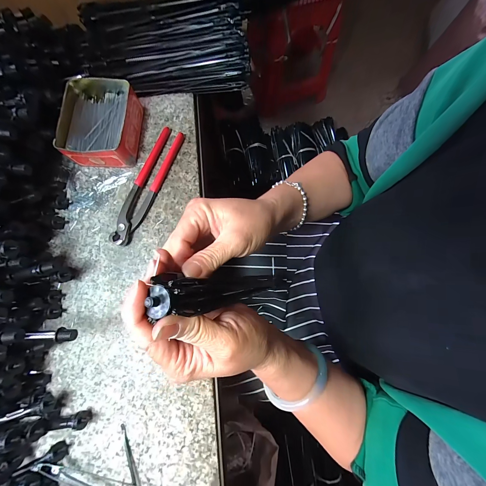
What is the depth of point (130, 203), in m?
0.347
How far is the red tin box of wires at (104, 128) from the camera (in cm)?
35.1
